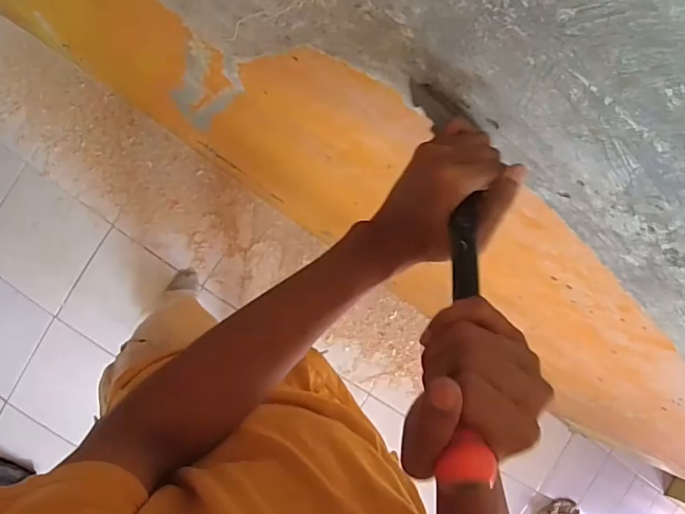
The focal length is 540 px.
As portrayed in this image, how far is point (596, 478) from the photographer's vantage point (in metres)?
2.04

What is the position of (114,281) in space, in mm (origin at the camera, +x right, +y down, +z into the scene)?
(-612, 66, 1358)

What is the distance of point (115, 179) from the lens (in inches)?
52.86

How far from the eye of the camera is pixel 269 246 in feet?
5.04

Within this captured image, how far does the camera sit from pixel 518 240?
0.65m

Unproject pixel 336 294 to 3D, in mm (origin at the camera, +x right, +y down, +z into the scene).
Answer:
(-5, 28, 405)

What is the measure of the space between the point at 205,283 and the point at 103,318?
0.30 meters

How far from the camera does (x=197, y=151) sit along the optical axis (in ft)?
4.50

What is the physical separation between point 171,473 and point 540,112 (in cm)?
37.7

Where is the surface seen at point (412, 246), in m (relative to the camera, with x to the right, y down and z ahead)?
(0.053, -0.008, 0.409)

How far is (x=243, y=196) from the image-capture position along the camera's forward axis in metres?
1.45

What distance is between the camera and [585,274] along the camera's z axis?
60.7cm

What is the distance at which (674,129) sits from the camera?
0.28 meters

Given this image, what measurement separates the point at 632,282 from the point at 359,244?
327 mm

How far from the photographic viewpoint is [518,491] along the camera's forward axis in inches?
71.92
